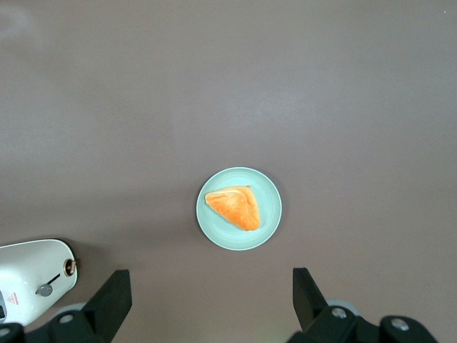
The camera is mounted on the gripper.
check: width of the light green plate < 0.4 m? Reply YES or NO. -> YES
